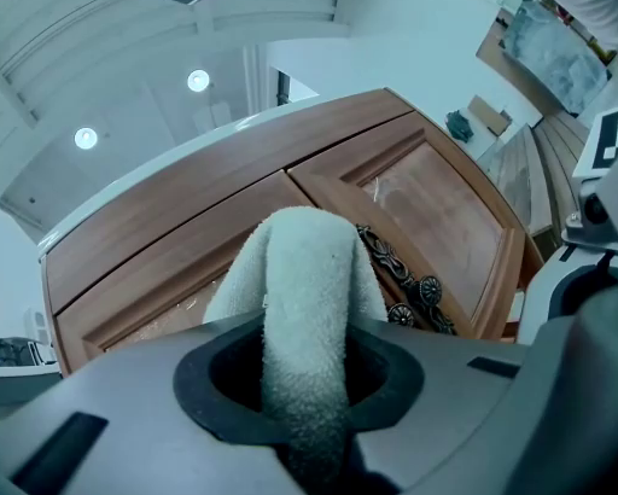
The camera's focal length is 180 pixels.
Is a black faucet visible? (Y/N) N
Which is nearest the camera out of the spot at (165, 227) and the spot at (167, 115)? spot at (165, 227)
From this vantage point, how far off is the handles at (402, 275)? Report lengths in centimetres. 13.9
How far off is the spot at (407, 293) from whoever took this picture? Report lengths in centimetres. 13.5
